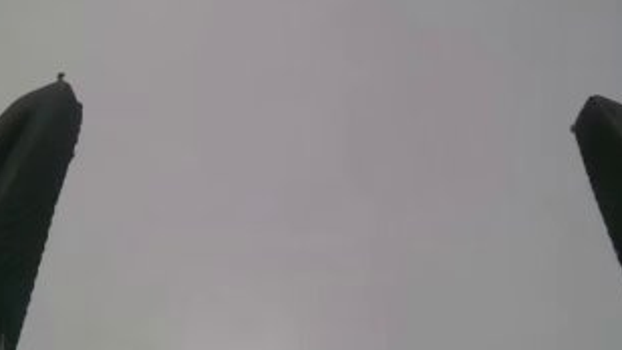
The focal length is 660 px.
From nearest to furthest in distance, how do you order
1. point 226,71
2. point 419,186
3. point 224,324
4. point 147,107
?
1. point 224,324
2. point 419,186
3. point 147,107
4. point 226,71

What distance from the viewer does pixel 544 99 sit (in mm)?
359

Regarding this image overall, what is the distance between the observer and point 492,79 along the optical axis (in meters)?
0.37

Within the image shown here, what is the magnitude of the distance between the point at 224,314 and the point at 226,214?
0.05 meters

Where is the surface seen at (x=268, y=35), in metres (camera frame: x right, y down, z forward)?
(-0.025, -0.082, 0.381)

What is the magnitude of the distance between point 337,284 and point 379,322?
0.02m

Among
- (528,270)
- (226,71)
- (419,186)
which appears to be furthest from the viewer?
(226,71)

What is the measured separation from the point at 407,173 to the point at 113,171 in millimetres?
138

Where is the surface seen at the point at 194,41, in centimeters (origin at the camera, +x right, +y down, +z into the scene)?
(-6.8, -7.8, 37.3)

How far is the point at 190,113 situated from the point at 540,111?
18.4 cm

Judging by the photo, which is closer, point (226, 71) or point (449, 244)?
point (449, 244)

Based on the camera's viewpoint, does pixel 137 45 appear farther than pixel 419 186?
Yes

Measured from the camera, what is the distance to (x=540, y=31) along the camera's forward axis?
1.320 ft

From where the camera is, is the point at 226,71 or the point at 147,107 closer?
the point at 147,107

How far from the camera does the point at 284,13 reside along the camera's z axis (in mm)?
398

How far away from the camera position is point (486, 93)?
35.8cm

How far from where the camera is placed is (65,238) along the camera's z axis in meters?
0.27

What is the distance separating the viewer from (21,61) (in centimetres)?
34.9

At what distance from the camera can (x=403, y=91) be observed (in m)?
0.35

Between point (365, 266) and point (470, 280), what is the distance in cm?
4.3

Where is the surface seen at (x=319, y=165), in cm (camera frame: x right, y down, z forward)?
(0.3, -0.5, 31.2)

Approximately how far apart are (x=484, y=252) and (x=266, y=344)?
4.03 inches

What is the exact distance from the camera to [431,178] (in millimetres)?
313
